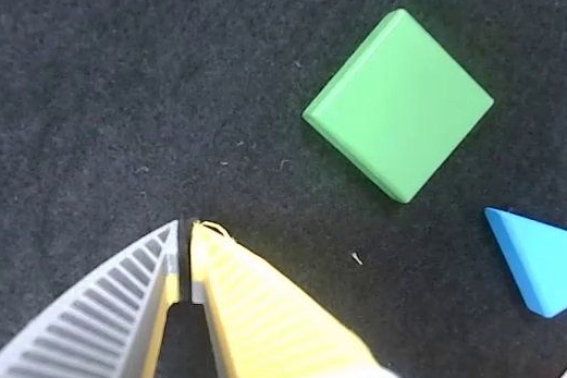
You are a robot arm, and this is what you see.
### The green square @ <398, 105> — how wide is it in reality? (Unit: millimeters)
I'd put it at 35 millimeters.

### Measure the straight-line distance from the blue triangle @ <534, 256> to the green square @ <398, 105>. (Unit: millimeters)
Roughly 58 millimeters.

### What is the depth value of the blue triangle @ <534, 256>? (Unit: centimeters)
Estimated at 13.4 centimeters.

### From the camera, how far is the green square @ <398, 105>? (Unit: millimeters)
The depth is 124 millimeters.

